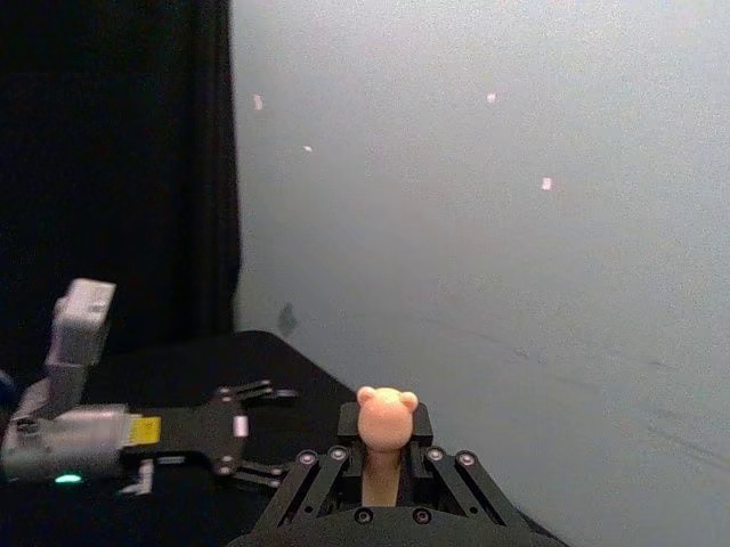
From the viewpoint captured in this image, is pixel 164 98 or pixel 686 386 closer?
pixel 686 386

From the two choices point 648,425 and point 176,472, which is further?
point 176,472

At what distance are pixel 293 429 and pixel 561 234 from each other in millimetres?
424

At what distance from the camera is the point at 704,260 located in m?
0.351

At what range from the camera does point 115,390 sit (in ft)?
2.193

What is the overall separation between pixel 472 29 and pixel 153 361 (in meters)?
0.688

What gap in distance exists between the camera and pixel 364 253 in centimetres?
66.8

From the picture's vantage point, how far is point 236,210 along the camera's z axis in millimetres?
967

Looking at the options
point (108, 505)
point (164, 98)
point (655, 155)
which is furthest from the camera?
point (164, 98)

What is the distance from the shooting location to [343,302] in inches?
28.43

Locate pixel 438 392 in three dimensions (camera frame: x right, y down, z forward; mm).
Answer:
(99, 155, 585)

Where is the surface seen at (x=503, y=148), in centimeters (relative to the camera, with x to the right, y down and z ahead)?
(15.0, -13.3, 47.5)

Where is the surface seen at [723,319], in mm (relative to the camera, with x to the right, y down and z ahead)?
(281, 36, 346)

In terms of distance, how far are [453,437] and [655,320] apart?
0.946 ft

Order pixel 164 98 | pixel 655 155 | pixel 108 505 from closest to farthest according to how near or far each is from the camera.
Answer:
1. pixel 655 155
2. pixel 108 505
3. pixel 164 98

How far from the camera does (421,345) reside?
59.9cm

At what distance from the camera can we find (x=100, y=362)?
2.420 ft

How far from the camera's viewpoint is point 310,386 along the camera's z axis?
0.725 m

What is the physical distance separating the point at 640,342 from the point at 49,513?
0.590 metres

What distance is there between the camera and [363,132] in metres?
0.641

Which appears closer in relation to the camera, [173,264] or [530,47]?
[530,47]

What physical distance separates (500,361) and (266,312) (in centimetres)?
55.2

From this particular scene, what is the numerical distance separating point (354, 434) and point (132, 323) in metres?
0.928
